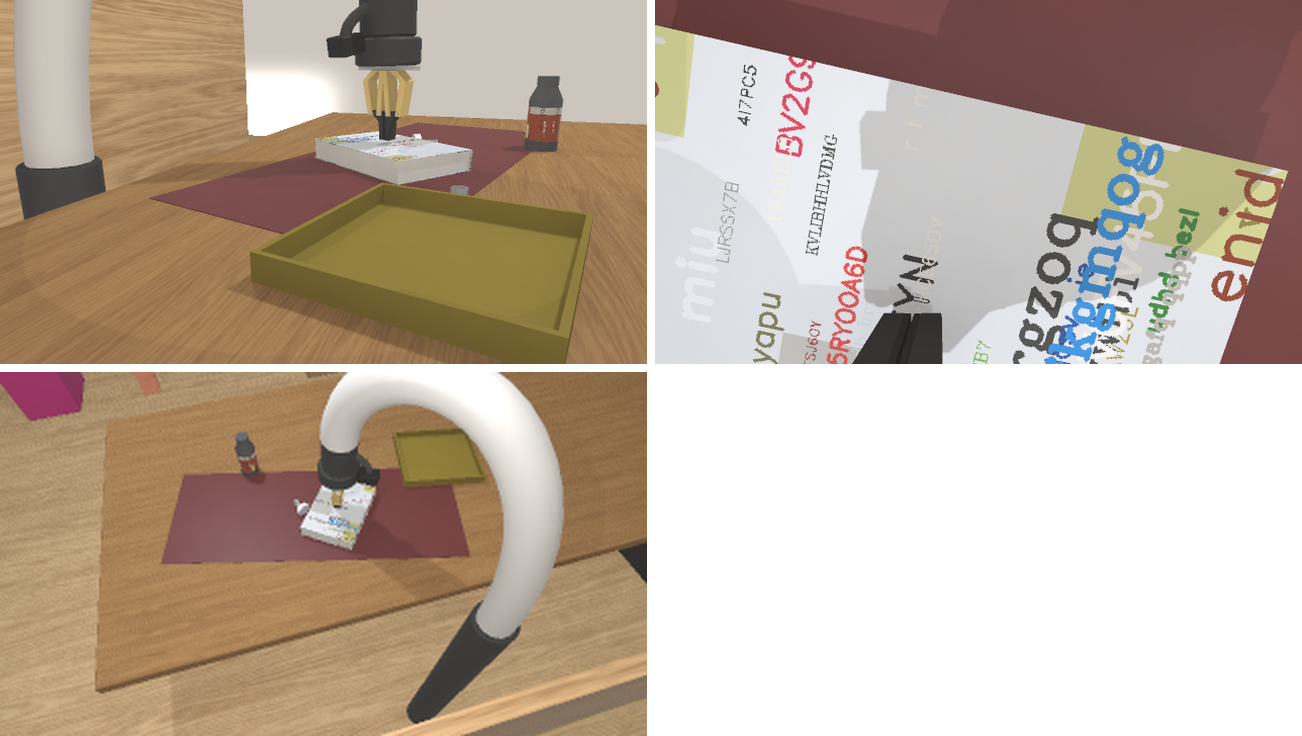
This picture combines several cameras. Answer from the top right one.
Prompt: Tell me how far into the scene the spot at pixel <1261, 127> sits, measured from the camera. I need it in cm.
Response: Roughly 13.6 centimetres from the viewpoint.

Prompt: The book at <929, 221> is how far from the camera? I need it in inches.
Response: It's 4.5 inches away.

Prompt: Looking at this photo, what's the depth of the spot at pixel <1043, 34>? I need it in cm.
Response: The camera is 13.2 centimetres from the spot at pixel <1043, 34>.

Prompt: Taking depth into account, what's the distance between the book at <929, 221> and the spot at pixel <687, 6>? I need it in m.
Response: Somewhere around 0.098 metres.

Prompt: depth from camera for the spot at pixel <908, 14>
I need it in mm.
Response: It's about 131 millimetres away.

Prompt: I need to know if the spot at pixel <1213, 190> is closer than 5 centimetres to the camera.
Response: no

